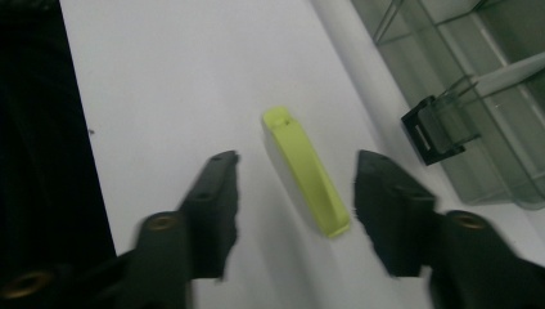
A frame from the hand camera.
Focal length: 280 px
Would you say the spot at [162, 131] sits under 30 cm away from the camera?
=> Yes.
